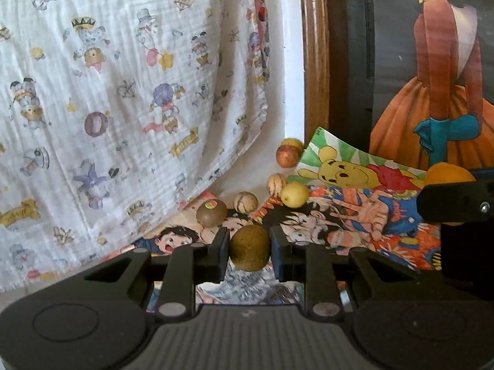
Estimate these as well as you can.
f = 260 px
**Question:** How wide does the small brown round fruit at pixel x=210, y=213 measure? (Unit: cm) Return JSON.
**Answer:** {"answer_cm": 5.9}

**Question:** How much is the width of the yellow round fruit at pixel x=295, y=194? (Unit: cm) Return JSON.
**Answer:** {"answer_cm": 5.6}

**Question:** I'd like to know which is nearer the camera: the printed white cloth or the yellow round fruit at pixel x=295, y=194. Return JSON.
**Answer:** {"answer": "printed white cloth"}

**Question:** Range to the kiwi at pixel x=250, y=244? (Unit: cm) Return JSON.
**Answer:** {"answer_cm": 13.8}

**Question:** Camera-to-small brown round fruit at pixel x=210, y=213 range? (Unit: cm) Return JSON.
**Answer:** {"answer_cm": 48.0}

